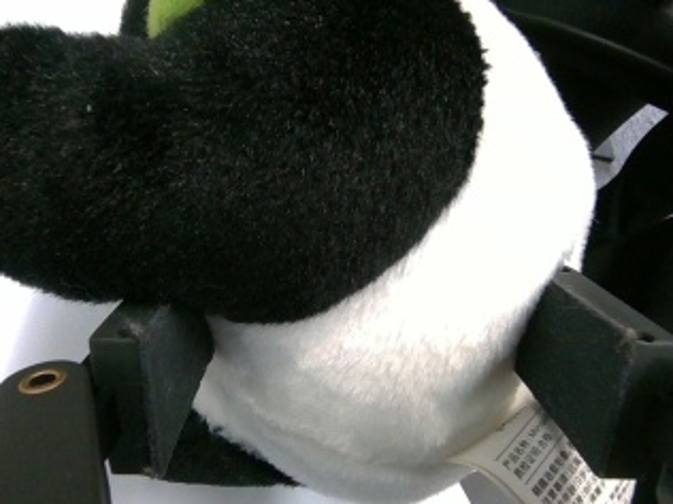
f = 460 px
How far does the camera sit from the plush panda at x=378, y=347? Tell me briefly.
=> The estimated depth of the plush panda at x=378, y=347 from the camera is 98 mm.
Check whether the distance from the camera to the printed fabric tag at x=548, y=468 exceeds 200 mm.
=> No.
Find the distance between the surface at x=243, y=337 and the camera. Tell me briefly.
=> The distance from the camera to the surface at x=243, y=337 is 95 mm.
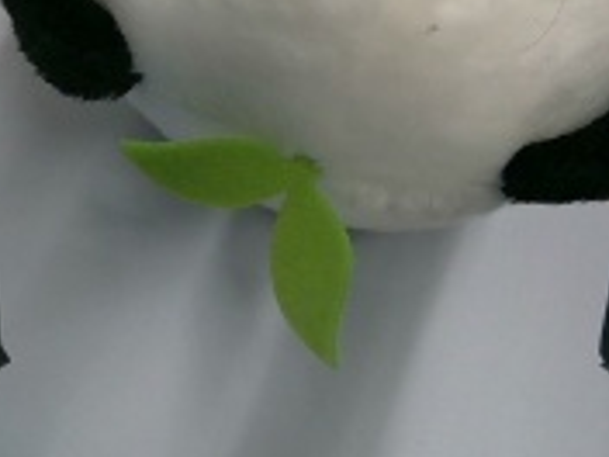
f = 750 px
How far does the camera sit from the green leaf at x=313, y=261? Tell me briefly.
=> The estimated depth of the green leaf at x=313, y=261 from the camera is 150 mm.
Check whether the distance from the camera to the surface at x=583, y=43 exceeds 200 mm.
=> No.
Find the distance between the surface at x=534, y=257 and the camera. Tell me briefly.
=> The distance from the camera to the surface at x=534, y=257 is 207 mm.
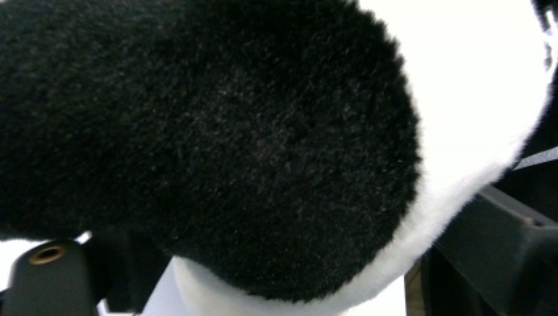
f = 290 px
How far does the camera sit from the surface at x=440, y=281? Tell me briefly.
=> The estimated depth of the surface at x=440, y=281 from the camera is 332 mm.
Check whether the distance from the camera to the surface at x=107, y=241 exceeds 35 mm.
=> Yes.
Find the distance between the surface at x=111, y=252 and the camera. Tell me briefly.
=> The distance from the camera to the surface at x=111, y=252 is 69 mm.
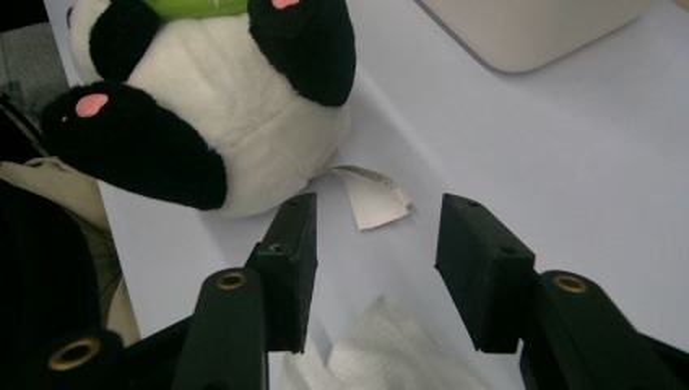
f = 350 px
How far does the camera sit from the surface at x=272, y=96? Tell me briefly.
=> The estimated depth of the surface at x=272, y=96 from the camera is 185 mm.
Check whether the distance from the camera to the surface at x=137, y=25 exceeds 360 mm.
=> No.
Find the distance between the tissue at x=382, y=358 and the camera. Tell me briefly.
=> The distance from the camera to the tissue at x=382, y=358 is 190 mm.
